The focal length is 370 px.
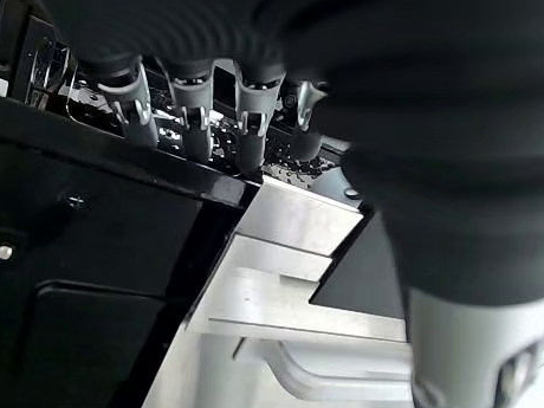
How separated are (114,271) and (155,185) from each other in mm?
80

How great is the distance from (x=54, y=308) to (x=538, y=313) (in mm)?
292

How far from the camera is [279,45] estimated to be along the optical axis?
0.068 metres

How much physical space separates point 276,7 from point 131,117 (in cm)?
10.0

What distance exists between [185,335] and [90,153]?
16.5 centimetres

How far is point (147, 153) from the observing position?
0.210 m

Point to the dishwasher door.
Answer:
(41,318)

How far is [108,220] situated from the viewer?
237 millimetres

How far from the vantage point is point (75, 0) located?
0.228ft

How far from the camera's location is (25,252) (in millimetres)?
230

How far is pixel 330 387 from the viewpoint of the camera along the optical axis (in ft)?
1.076

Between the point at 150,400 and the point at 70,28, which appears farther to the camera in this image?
the point at 150,400

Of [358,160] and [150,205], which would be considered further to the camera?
[150,205]

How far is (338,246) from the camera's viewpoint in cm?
29.9

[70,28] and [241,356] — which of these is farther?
[241,356]

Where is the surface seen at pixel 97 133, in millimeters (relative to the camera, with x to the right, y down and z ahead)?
(-93, -38, 196)

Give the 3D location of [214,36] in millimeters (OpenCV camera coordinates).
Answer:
(-12, -33, 76)

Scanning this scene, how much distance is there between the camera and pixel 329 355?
1.186 ft
